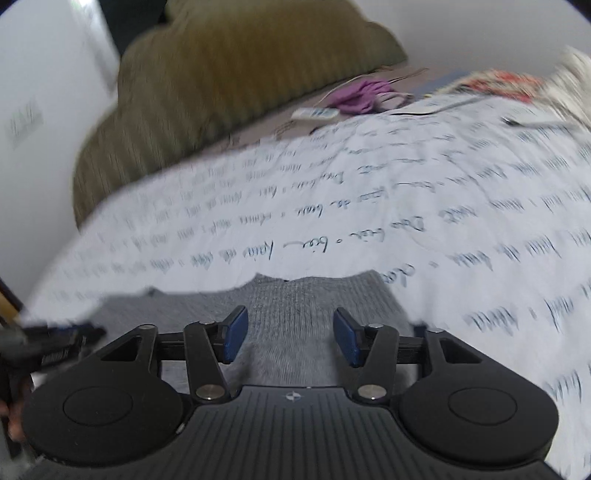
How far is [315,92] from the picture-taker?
1.221 metres

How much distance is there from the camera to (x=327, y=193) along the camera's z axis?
35.7 cm

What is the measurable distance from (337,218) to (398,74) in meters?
1.351

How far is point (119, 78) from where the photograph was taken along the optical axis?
70.5 cm

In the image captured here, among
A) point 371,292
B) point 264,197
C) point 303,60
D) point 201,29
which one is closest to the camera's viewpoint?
point 371,292

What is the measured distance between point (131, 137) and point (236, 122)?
0.440 meters

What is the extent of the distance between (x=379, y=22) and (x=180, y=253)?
1917 millimetres

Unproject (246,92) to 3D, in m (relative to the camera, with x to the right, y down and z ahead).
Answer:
(-0.198, -0.663, 1.024)

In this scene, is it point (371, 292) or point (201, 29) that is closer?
point (371, 292)

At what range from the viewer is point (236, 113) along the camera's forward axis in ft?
3.405

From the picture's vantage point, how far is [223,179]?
0.511 m

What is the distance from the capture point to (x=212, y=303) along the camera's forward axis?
0.260m

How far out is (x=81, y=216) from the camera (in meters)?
0.796

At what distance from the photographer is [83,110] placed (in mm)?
702

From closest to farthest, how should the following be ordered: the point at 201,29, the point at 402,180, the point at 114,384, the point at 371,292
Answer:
1. the point at 114,384
2. the point at 371,292
3. the point at 402,180
4. the point at 201,29

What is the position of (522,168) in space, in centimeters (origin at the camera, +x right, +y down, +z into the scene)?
(30.2, -10.5, 25.6)

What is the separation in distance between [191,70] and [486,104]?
0.995 metres

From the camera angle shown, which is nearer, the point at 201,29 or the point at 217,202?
the point at 217,202

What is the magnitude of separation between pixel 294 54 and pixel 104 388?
4.608ft

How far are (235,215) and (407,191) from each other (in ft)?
0.787

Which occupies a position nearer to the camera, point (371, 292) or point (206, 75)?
point (371, 292)

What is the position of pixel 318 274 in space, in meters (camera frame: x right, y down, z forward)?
(0.024, 0.025, 0.259)

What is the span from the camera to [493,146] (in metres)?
0.301
